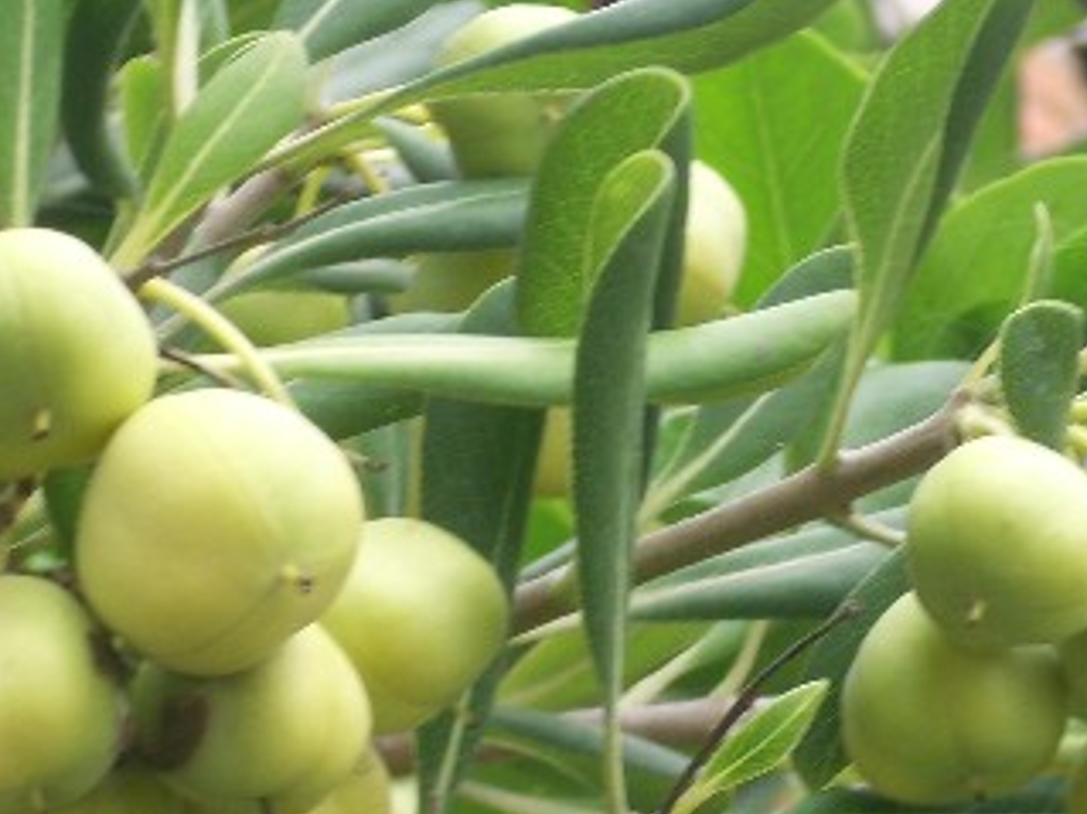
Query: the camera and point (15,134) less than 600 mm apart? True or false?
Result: True
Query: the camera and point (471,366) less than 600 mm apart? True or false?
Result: True
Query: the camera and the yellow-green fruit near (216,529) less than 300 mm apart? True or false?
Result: True
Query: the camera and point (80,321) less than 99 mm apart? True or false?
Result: False
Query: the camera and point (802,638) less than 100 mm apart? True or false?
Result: False
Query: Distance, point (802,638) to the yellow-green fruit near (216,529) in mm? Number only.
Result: 59
